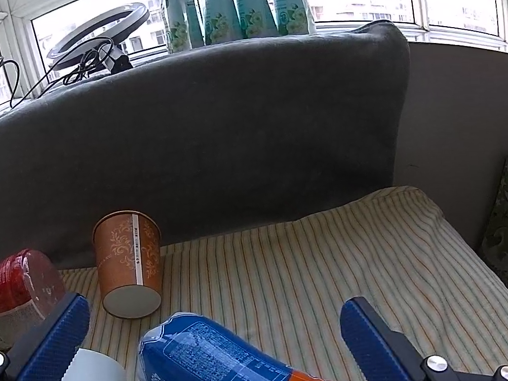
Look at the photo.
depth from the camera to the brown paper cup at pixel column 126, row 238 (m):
0.26
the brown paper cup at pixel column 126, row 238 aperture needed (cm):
6
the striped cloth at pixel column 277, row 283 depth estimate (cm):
26
